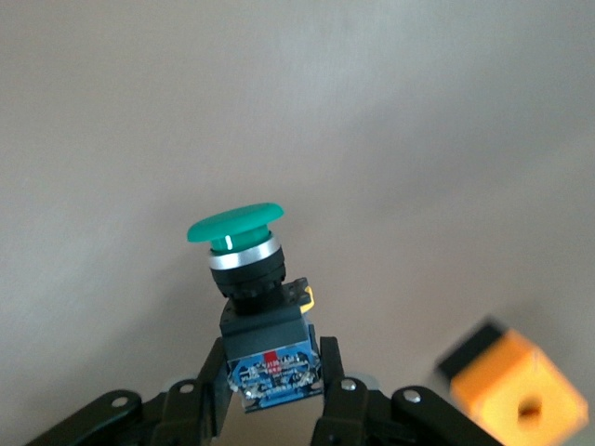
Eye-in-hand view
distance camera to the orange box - 28.2 cm
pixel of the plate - no plate visible
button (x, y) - (x=237, y=242)
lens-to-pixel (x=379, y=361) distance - 33.6 cm
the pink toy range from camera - can't see any pink toy
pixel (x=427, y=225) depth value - 31.3 cm
